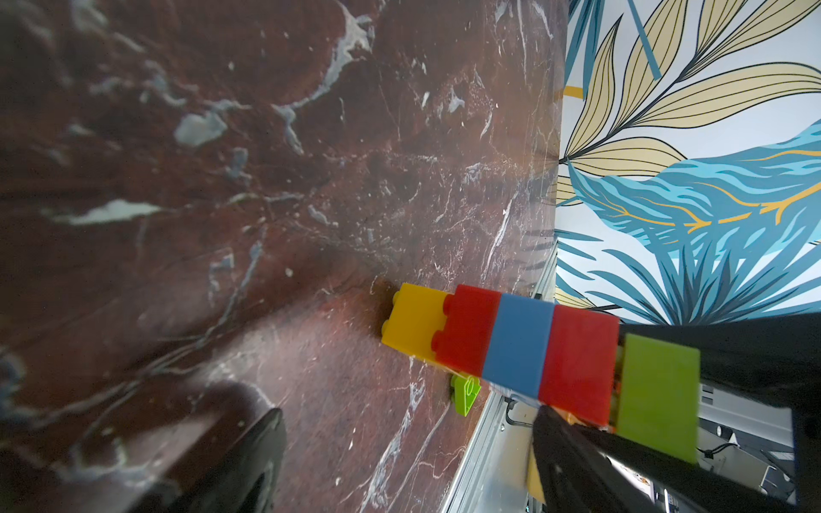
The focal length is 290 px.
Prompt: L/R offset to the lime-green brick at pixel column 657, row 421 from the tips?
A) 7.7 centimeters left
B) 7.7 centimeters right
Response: B

